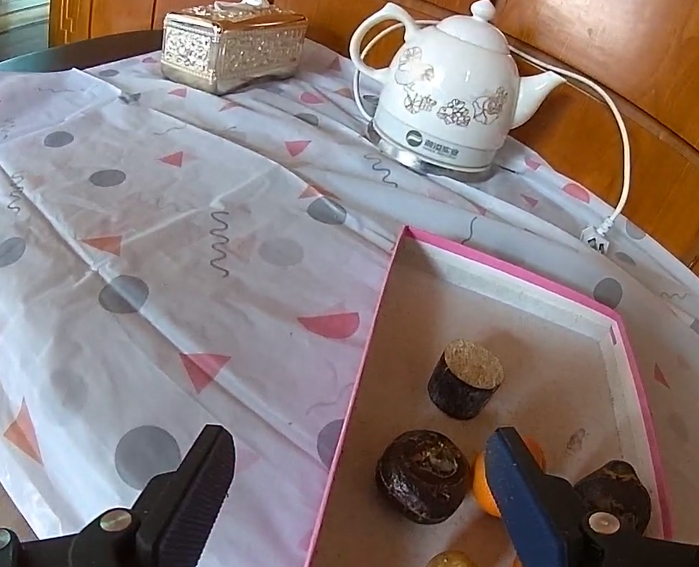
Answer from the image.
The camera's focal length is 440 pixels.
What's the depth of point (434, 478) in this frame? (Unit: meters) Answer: Roughly 0.167 m.
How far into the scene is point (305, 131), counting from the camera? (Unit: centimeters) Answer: I'd say 42.6 cm.
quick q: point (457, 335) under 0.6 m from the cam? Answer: Yes.
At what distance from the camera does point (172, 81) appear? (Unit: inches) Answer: I'd say 19.6 in.
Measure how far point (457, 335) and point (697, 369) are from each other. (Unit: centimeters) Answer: Close to 29.4 cm.
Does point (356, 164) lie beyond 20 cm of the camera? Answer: Yes.
